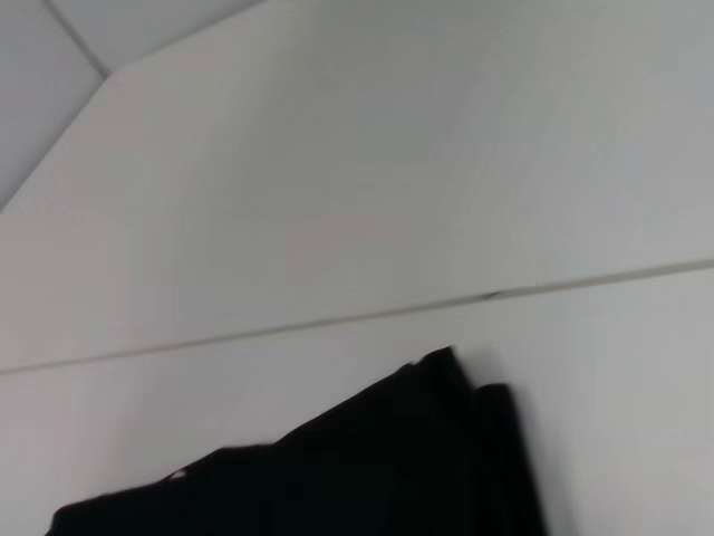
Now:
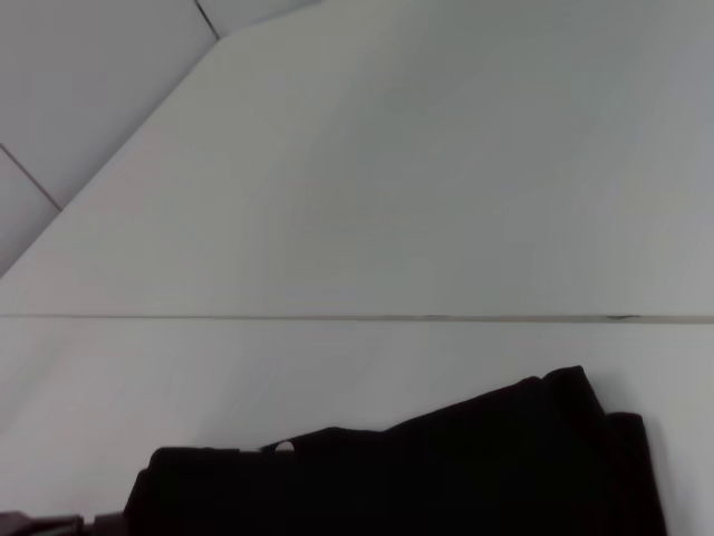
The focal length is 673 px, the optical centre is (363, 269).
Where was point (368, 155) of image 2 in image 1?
[256, 172]
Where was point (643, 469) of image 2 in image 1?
[515, 436]
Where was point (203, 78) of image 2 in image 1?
[94, 116]
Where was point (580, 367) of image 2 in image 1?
[453, 347]
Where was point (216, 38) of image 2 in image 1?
[104, 76]
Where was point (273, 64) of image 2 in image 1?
[162, 94]
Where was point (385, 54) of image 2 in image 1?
[268, 72]
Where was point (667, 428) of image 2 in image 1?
[536, 393]
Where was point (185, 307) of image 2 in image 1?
[81, 348]
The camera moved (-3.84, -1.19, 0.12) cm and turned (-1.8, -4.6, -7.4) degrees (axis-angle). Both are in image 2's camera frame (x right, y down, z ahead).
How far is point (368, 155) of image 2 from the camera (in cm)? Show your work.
In image 1: (256, 172)
Lens distortion: small
Without the rotation = (256, 172) rotated by (1.8, 4.6, 7.4) degrees = (325, 142)
Disparity in x = 325 - 368 = -43 px
Pixels from centre = 325 - 363 = -38 px
Depth = (focal length × move right - pixels from centre × move ahead) / disparity = (673 × (-3.84) - (-38) × 0.12) / (-43) = (-2584.32 - (-4.56)) / (-43) = -2579.76 / (-43) = 60.0 cm
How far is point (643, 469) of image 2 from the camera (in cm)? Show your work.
In image 1: (515, 436)
Lens distortion: small
Without the rotation = (515, 436) rotated by (1.8, 4.6, 7.4) degrees = (549, 439)
Disparity in x = 549 - 643 = -94 px
Pixels from centre = 549 - 363 = 186 px
Depth = (focal length × move right - pixels from centre × move ahead) / disparity = (673 × (-3.84) - 186 × 0.12) / (-94) = (-2584.32 - 22.32) / (-94) = -2606.64 / (-94) = 27.7 cm
